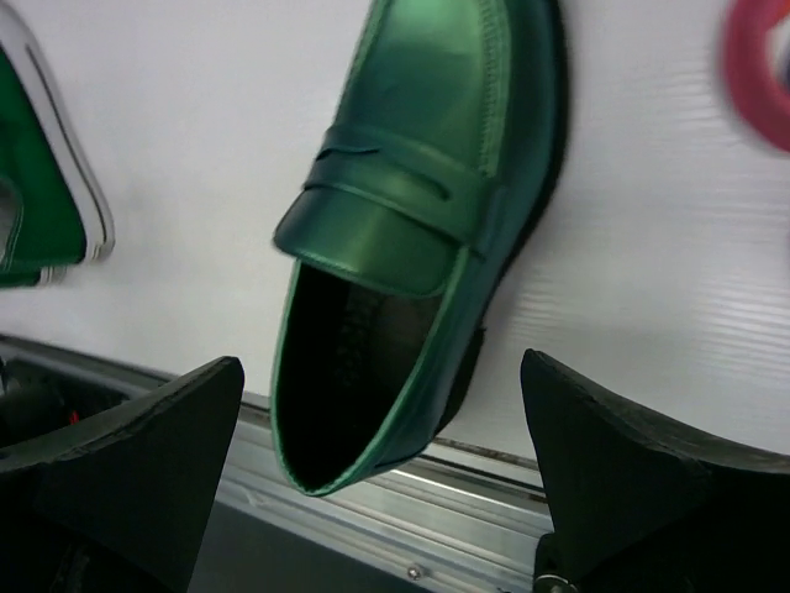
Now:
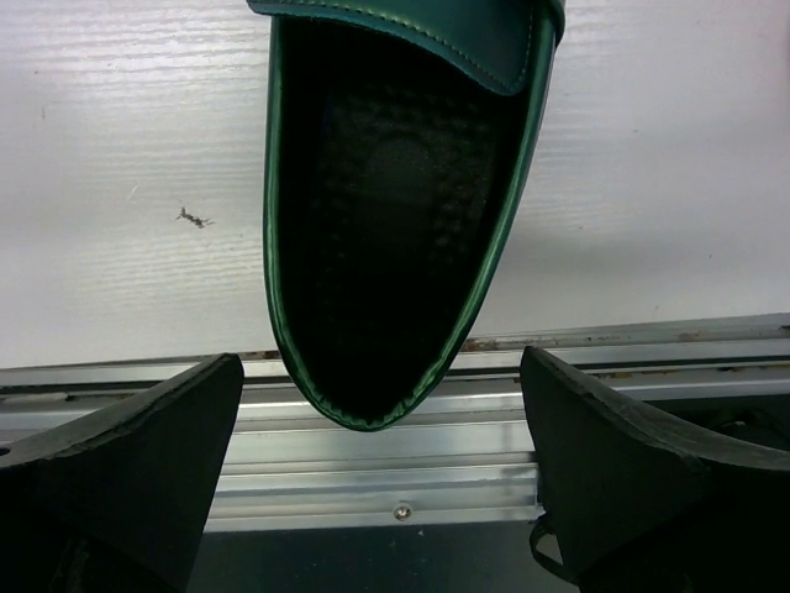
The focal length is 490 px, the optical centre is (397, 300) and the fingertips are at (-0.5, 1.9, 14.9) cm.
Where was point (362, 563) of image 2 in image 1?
out of view
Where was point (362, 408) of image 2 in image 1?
[310, 478]
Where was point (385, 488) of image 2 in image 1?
[404, 547]
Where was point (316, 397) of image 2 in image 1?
[282, 465]
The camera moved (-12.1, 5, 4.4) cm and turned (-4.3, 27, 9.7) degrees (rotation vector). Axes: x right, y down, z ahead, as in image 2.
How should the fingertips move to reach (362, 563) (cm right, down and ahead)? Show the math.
Match in image 1: out of view, so can't triangulate
Estimated depth ≈ 30.4 cm
Right of the camera ≈ -2.2 cm
Down from the camera ≈ 16.5 cm
Offset = (right, down, depth) - fingertips = (-2.2, 16.5, 30.4) - (-0.5, 1.9, 14.9) = (-1.7, 14.6, 15.5) cm
Is that point where the fingertips would close? no
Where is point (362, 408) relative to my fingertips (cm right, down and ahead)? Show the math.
Match in image 1: (310, 478)
Lens distortion: small
Corrected for the turn = (310, 478) rotated by (4.3, -27, -9.7) degrees = (74, 505)
Disparity in x = 74 - 362 = -288 px
Pixels from centre = 74 - 397 = -323 px
Depth = (focal length × move right - pixels from centre × move ahead) / disparity = (490 × (-12.1) - (-323) × 4.4) / (-288) = (-5929 - (-1421.2)) / (-288) = -4507.8 / (-288) = 15.7 cm
Right of the camera = (x - centre x) × depth / focal length = (362 - 397) × 15.7 / 490 = -1.1 cm
Down from the camera = (y - centre y) × depth / focal length = (408 - 300) × 15.7 / 490 = 3.5 cm
Offset = (right, down, depth) - fingertips = (-1.1, 3.5, 15.7) - (-0.5, 1.9, 14.9) = (-0.6, 1.6, 0.8) cm
Is that point where the fingertips would close? maybe
